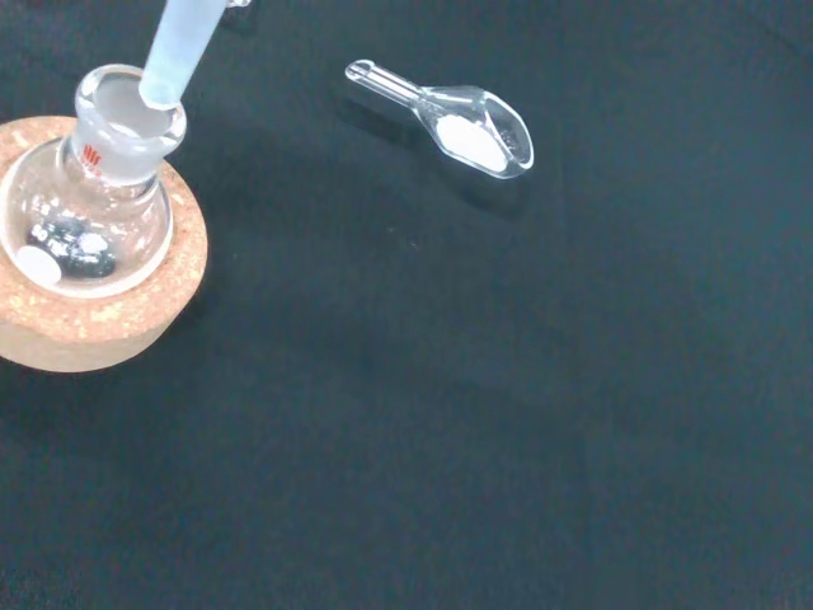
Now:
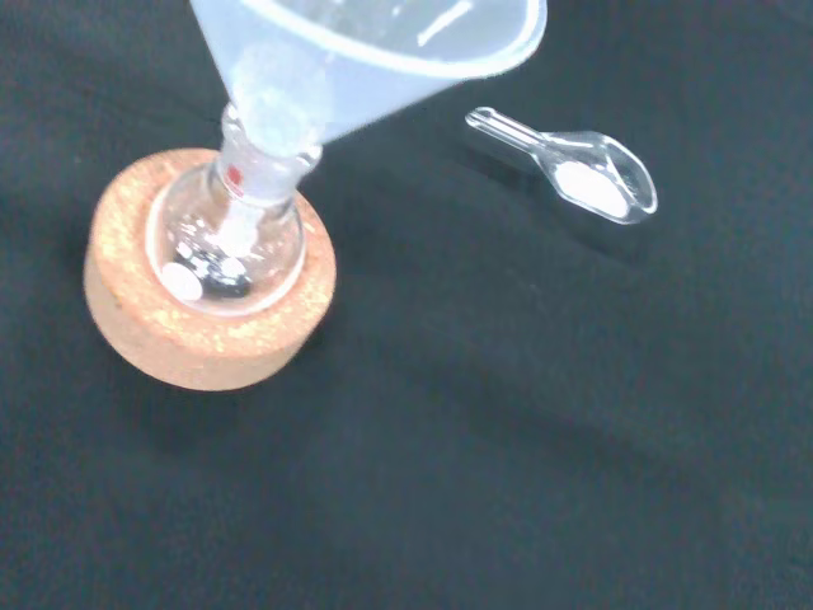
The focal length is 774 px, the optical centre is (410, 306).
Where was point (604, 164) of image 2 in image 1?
[482, 119]
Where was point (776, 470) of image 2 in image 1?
[638, 411]
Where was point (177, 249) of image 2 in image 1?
[31, 232]
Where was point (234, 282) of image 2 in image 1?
[96, 260]
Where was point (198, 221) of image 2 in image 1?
[53, 201]
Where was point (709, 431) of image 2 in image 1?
[578, 378]
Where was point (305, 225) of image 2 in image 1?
[173, 197]
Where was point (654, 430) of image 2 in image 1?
[528, 380]
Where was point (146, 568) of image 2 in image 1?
[18, 556]
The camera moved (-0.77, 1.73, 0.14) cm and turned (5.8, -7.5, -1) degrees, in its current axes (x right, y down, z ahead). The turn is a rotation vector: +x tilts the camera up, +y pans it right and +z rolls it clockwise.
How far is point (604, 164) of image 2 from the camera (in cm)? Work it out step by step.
Same point in image 1: (482, 119)
Lens distortion: small
Without the rotation = (482, 119) rotated by (-5.8, 7.5, 1) degrees = (586, 199)
Shift in y = 199 − 164 = 35 px
Pixels from centre = 199 − 306 = -107 px
Depth = (focal length × move down − pixels from centre × move ahead) / shift = (774 × 1.73 − (-107) × 0.14) / 35 = (1339.02 − (-14.98)) / 35 = 1354 / 35 = 38.7 cm
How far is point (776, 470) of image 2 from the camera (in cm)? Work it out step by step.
Same point in image 1: (638, 411)
Lens distortion: small
Without the rotation = (638, 411) rotated by (-5.8, 7.5, 1) degrees = (756, 505)
Shift in y = 505 − 470 = 35 px
Pixels from centre = 505 − 306 = 199 px
Depth = (focal length × move down − pixels from centre × move ahead) / shift = (774 × 1.73 − 199 × 0.14) / 35 = (1339.02 − 27.86) / 35 = 1311.16 / 35 = 37.5 cm
